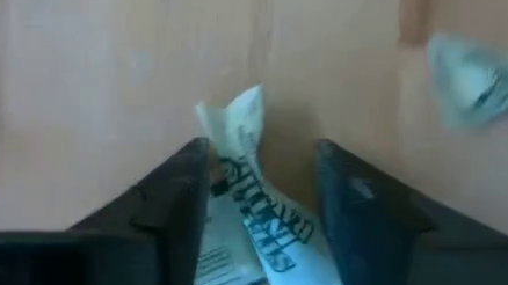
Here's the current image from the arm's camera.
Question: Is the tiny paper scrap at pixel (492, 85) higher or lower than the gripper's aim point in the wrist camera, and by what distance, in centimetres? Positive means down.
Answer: -3

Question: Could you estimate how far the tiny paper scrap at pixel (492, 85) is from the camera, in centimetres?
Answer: 9

